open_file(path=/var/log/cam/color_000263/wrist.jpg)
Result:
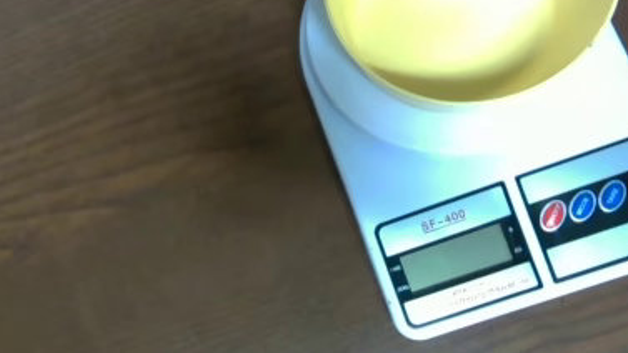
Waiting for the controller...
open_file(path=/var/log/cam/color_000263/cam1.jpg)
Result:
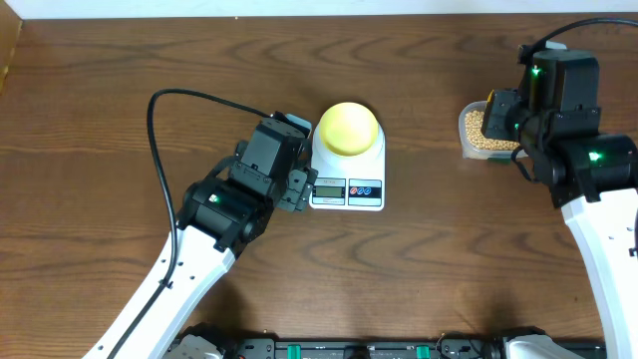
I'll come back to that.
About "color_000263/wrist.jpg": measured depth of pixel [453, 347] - 282mm
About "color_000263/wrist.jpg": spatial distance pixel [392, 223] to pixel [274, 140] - 85mm
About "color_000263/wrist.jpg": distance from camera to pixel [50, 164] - 320mm
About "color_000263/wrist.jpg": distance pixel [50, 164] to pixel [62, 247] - 53mm
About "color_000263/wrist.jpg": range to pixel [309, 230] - 301mm
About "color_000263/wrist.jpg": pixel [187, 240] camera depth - 304mm
